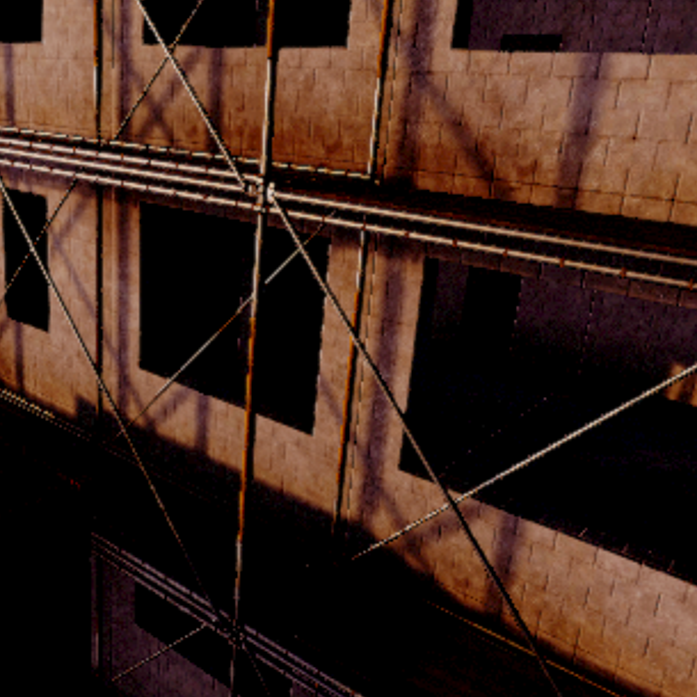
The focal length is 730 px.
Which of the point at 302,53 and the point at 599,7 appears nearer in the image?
the point at 302,53

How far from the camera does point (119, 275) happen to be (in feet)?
30.9

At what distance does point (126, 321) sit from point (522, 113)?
5.77m

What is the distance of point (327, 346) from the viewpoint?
771 centimetres

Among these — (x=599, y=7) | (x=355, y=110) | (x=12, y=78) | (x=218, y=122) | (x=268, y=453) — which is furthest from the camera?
(x=599, y=7)

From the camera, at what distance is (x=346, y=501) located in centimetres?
798

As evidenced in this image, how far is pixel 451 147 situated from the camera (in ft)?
21.3

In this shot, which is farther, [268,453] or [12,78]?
[12,78]

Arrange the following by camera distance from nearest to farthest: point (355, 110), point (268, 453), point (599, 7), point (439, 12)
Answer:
point (439, 12) < point (355, 110) < point (268, 453) < point (599, 7)

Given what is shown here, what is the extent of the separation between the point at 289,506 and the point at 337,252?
306 cm

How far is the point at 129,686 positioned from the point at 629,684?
25.5 ft

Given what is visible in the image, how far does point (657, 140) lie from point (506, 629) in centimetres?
461

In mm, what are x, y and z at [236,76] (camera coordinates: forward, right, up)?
(7686, -1208, 2908)

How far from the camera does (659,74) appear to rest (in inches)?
216

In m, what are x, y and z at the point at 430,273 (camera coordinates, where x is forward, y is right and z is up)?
(7.02, 0.77, 0.73)

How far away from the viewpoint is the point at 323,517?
324 inches

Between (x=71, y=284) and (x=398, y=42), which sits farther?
(x=71, y=284)

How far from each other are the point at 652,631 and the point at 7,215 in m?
9.92

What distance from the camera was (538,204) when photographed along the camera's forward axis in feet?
20.2

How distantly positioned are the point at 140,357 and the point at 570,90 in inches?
245

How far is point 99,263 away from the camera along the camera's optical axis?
364 inches

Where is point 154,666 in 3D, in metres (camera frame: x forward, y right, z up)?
(10.68, -2.87, -4.64)

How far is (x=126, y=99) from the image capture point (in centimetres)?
870
